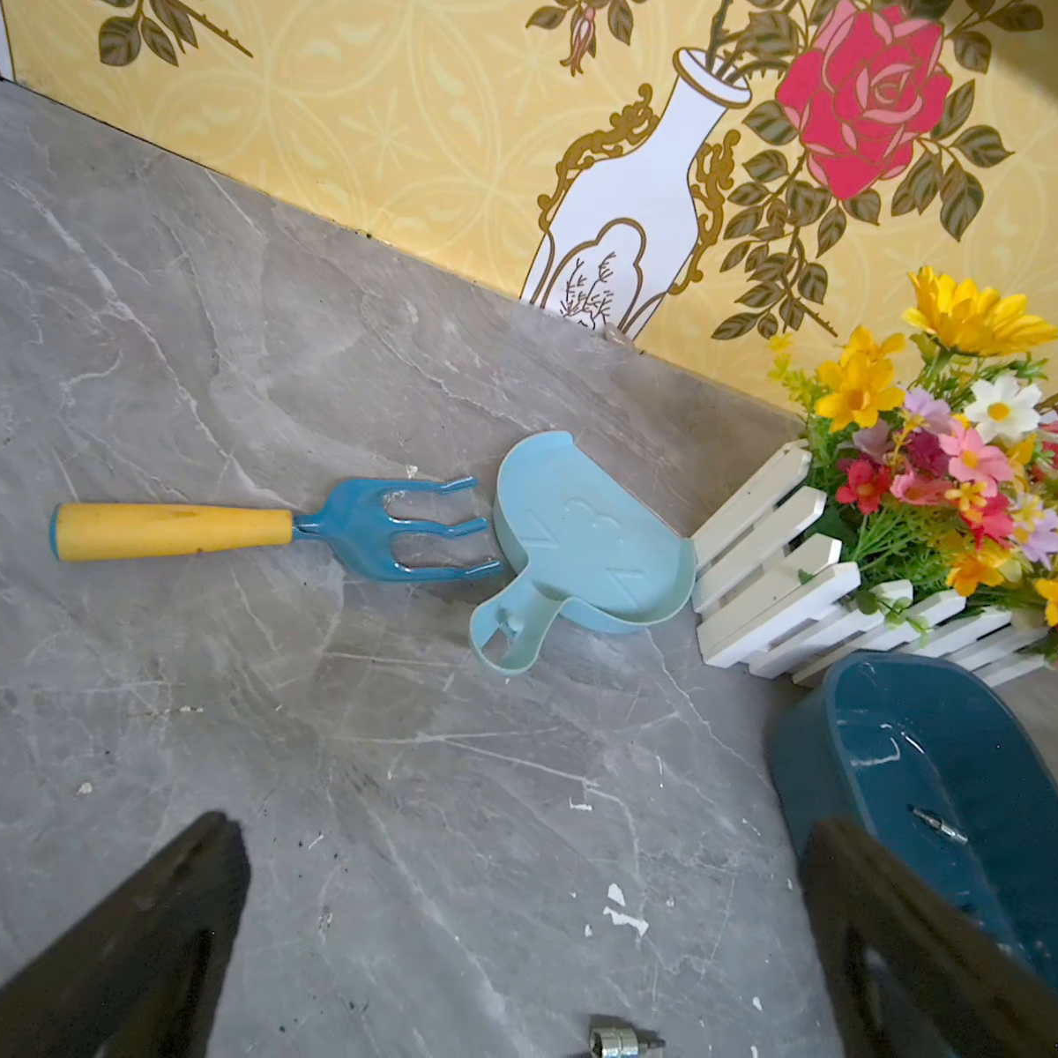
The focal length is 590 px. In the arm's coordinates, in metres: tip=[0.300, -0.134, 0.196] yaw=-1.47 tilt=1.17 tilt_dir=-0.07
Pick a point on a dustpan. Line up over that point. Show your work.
Dustpan: pixel (591, 548)
Spot straight below the gripper: (341, 947)
Gap right in the image ≈ 0.128 m
Gap up in the image ≈ 0.211 m
Image right, in the arm's axes = (cos(yaw), sin(yaw)) = (cos(-1.47), sin(-1.47)) = (0.101, -0.995)
Image up, in the arm's axes = (-sin(yaw), cos(yaw)) = (0.995, 0.101)
Move = gap right × image right + gap up × image up = 0.128 × (0.101, -0.995) + 0.211 × (0.995, 0.101) = (0.223, -0.106) m
Goal = tip + move = (0.300, -0.134) + (0.223, -0.106) = (0.523, -0.240) m
Length of the move = √(0.223² + (-0.106)²) = 0.247 m
Lined up before the move (within 0.02 m)? 0.247 ≥ 0.02, so no
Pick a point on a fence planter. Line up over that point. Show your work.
Fence planter: pixel (772, 569)
Spot straight below the gripper: (341, 947)
Gap right in the image ≈ 0.205 m
Gap up in the image ≈ 0.169 m
Image right, in the arm's axes = (cos(yaw), sin(yaw)) = (cos(-1.47), sin(-1.47)) = (0.101, -0.995)
Image up, in the arm's axes = (-sin(yaw), cos(yaw)) = (0.995, 0.101)
Move = gap right × image right + gap up × image up = 0.205 × (0.101, -0.995) + 0.169 × (0.995, 0.101) = (0.189, -0.187) m
Goal = tip + move = (0.300, -0.134) + (0.189, -0.187) = (0.489, -0.321) m
Length of the move = √(0.189² + (-0.187)²) = 0.266 m
Lined up before the move (within 0.02 m)? 0.266 ≥ 0.02, so no
